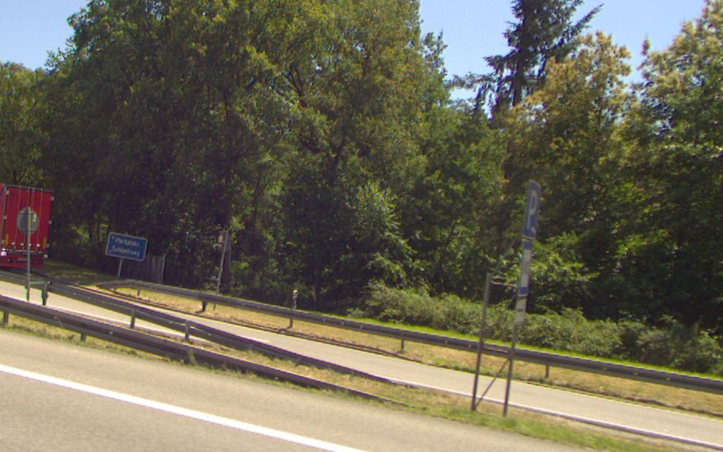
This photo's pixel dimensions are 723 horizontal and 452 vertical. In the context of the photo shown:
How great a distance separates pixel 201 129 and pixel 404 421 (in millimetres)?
32839

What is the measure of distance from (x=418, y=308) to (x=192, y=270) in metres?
13.8

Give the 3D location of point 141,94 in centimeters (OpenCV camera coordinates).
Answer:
(-1129, -656, 3945)

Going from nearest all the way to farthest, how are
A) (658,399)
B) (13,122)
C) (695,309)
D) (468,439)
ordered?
(468,439), (658,399), (695,309), (13,122)

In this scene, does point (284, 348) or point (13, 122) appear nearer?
point (284, 348)

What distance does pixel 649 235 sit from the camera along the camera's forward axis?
142 feet

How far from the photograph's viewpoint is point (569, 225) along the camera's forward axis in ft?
128

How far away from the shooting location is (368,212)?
38.9m

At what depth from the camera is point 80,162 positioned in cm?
4693

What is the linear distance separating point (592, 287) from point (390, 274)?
28.4 feet

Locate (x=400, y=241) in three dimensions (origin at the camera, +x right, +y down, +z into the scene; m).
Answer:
(1.69, 0.71, 38.22)

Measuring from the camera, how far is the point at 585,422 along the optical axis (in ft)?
46.4

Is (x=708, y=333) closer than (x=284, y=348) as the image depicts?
No

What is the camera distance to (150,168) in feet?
142

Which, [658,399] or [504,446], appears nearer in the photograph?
[504,446]

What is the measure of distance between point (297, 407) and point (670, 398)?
40.3ft

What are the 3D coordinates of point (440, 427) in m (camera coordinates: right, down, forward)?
(0.96, 2.45, 10.15)

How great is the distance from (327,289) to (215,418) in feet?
115

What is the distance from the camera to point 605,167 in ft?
125

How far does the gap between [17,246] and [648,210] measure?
95.3ft

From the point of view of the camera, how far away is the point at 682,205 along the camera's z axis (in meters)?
33.6

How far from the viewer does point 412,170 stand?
42.9 m

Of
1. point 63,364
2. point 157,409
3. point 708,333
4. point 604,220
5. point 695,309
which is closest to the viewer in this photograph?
point 157,409
